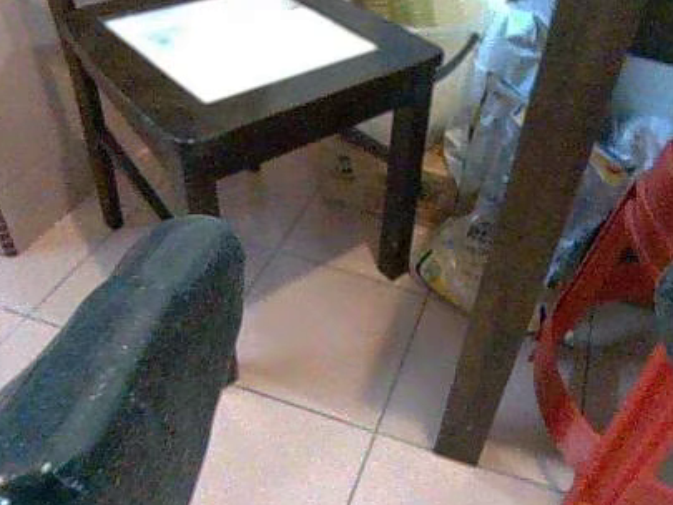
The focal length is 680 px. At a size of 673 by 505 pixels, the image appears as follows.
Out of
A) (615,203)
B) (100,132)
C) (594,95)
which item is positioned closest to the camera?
(594,95)

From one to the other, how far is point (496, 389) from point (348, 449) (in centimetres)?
23.2

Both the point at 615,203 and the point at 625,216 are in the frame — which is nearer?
the point at 625,216

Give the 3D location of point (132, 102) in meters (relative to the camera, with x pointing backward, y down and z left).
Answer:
(-0.757, -0.164, 0.219)

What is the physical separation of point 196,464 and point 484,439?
2.704ft

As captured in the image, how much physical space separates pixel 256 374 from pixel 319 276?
205mm

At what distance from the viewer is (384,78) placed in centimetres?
82.2

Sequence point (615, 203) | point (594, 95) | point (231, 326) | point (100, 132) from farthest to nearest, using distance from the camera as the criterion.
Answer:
point (100, 132) → point (615, 203) → point (594, 95) → point (231, 326)

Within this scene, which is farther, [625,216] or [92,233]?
[92,233]

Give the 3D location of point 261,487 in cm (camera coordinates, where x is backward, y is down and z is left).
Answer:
(-87.2, 29.2, 9.0)

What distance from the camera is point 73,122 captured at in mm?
1124

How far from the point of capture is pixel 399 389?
3.187 ft

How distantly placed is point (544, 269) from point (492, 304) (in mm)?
75

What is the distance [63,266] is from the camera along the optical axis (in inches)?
43.21

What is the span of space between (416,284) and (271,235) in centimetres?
26.1

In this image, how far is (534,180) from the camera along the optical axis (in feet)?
1.865

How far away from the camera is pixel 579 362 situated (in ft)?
3.298

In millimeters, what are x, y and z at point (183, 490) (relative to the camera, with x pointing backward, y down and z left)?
(-83, 28, 18)

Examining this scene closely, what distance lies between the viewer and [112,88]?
0.794 meters

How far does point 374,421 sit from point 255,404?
0.164 meters

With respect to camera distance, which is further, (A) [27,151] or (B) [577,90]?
(A) [27,151]

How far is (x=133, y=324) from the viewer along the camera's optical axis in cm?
7.4

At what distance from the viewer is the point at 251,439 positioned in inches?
35.98
